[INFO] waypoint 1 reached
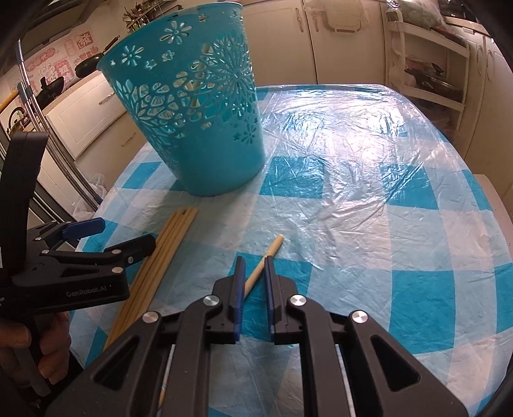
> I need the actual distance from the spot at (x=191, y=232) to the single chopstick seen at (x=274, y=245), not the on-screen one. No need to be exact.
Approximately 8 centimeters.
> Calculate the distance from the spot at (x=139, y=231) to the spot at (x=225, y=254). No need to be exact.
Approximately 11 centimeters.
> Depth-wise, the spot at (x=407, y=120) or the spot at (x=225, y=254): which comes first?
The spot at (x=225, y=254).
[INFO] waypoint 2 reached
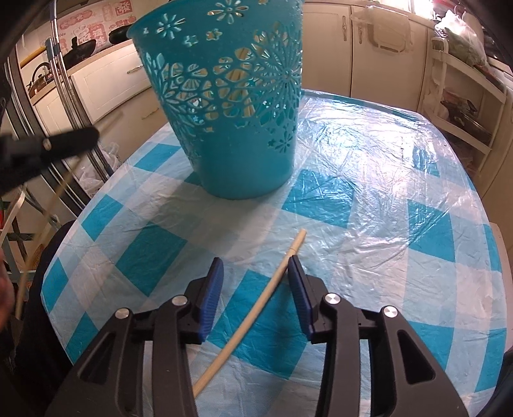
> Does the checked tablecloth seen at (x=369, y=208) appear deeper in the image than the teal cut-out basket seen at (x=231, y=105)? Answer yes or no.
Yes.
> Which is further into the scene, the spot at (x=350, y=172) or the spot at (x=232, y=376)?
The spot at (x=350, y=172).
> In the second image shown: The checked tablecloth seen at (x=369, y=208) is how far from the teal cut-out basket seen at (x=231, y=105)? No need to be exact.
Approximately 13 centimeters.
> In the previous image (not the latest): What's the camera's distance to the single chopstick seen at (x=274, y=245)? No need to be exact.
Approximately 14 centimeters.
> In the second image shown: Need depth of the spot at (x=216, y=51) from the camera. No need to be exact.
Approximately 7 centimeters.
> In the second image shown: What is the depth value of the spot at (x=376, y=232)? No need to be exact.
Approximately 13 centimeters.
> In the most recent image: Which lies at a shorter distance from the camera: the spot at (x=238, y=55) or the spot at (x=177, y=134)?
The spot at (x=238, y=55).
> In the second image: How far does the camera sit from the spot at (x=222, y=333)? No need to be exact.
Approximately 10 centimeters.
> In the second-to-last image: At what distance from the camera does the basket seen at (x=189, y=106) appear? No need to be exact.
Approximately 11 centimeters.
